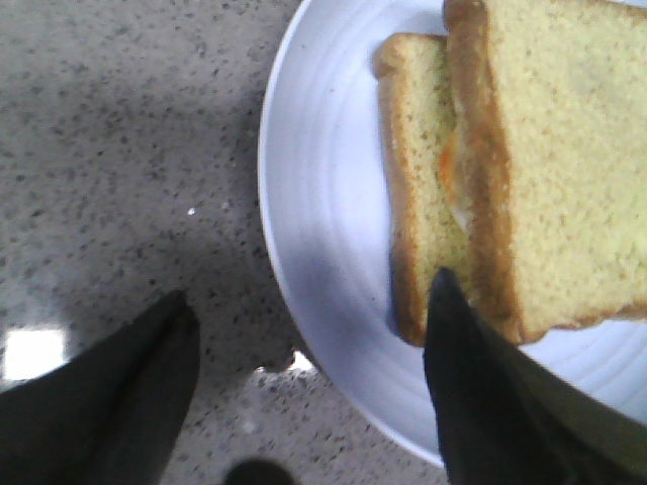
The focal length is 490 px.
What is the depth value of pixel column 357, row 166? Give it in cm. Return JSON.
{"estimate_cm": 20.0}
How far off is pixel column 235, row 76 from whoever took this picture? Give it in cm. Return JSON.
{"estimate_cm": 19.7}
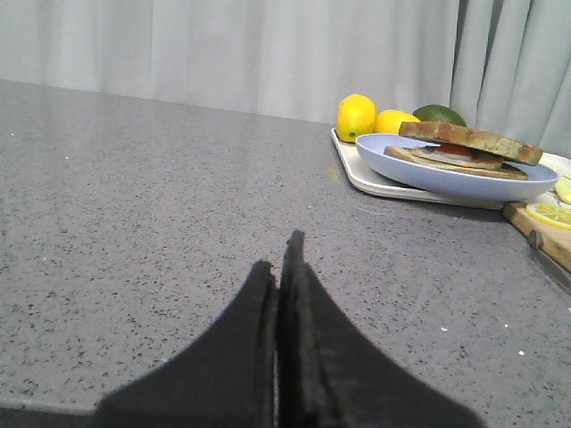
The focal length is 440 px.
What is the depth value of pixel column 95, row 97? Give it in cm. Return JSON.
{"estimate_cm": 72.6}
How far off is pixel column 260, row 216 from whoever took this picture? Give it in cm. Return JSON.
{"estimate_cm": 38.3}
